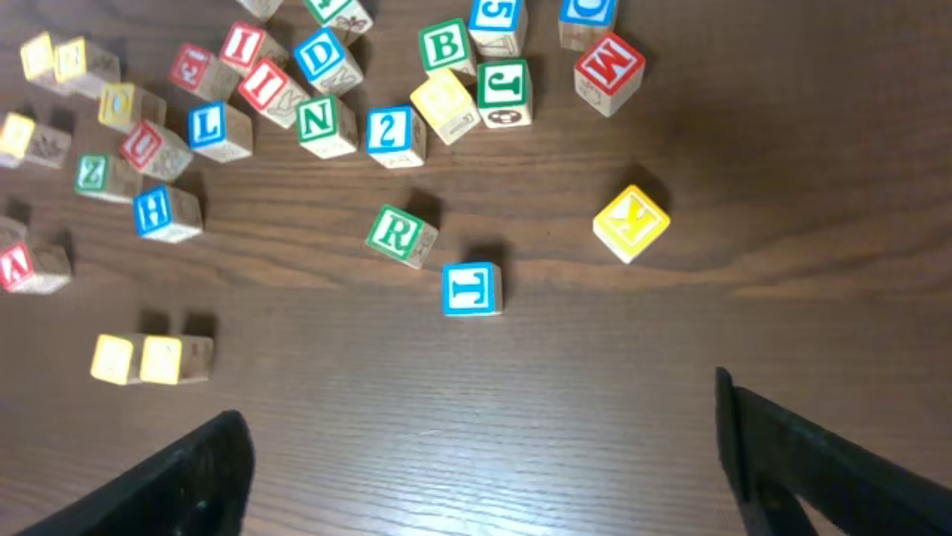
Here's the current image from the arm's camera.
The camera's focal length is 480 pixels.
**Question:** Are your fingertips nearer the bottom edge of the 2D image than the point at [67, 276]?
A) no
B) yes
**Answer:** B

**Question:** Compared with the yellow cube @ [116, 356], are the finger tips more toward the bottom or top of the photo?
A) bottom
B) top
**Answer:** A

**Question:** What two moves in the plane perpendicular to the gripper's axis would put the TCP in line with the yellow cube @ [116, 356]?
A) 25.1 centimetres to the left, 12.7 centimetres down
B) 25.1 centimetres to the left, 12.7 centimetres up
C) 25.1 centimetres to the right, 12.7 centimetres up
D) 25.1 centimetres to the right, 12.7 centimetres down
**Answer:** A

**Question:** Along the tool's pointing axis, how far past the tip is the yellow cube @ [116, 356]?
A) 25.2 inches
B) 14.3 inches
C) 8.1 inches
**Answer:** C

